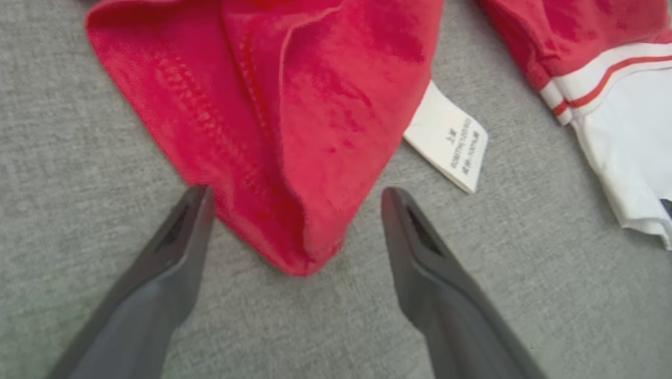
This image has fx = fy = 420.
As for the point at <323, 347> and the white care label at <448, 136>, the farther away is the white care label at <448, 136>.
The z-distance from the camera to the point at <260, 322> is 9.5 centimetres.
Measured from the camera, the point at <9, 376> is 6.9 centimetres away.
When the point at <412, 306> and the point at <567, 47> are compared by distance to the camera, the closer is the point at <412, 306>.
The photo places the point at <222, 5> at a depth of 10.7 centimetres.
Along the camera's viewing axis, the point at <338, 194> is 10.6 centimetres out.
